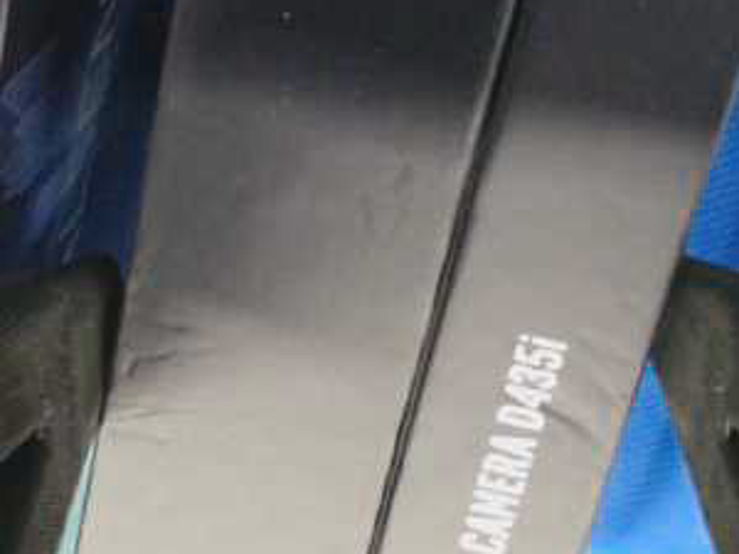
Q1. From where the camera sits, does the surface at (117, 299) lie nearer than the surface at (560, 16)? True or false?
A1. False

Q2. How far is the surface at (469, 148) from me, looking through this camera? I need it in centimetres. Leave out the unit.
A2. 13.7

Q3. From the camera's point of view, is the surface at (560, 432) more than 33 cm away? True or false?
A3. False

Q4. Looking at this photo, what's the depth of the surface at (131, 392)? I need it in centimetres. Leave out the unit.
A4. 15.0

